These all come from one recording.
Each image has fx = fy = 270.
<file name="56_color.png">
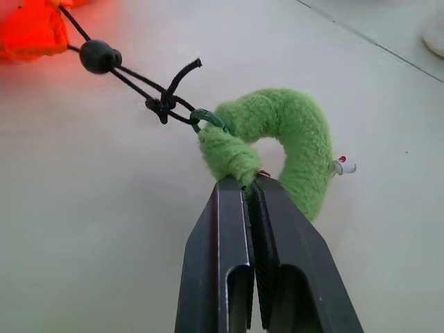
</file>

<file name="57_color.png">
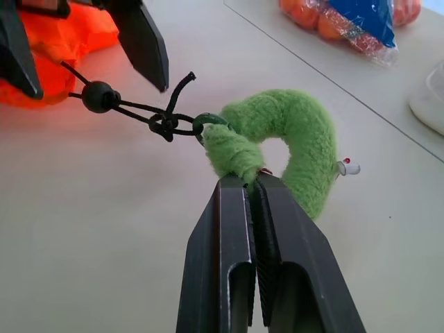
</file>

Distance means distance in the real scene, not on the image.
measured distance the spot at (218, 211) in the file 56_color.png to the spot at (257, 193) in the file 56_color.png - 1.5 cm
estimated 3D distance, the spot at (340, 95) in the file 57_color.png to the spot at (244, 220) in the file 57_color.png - 26.3 cm
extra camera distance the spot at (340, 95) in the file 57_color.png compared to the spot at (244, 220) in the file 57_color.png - 21.7 cm
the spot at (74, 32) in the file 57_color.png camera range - 21.6 cm
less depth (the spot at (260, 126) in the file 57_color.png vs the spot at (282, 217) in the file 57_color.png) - The spot at (282, 217) in the file 57_color.png
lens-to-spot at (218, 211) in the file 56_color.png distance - 6.9 cm
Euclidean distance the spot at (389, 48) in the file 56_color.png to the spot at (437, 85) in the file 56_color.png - 5.0 cm
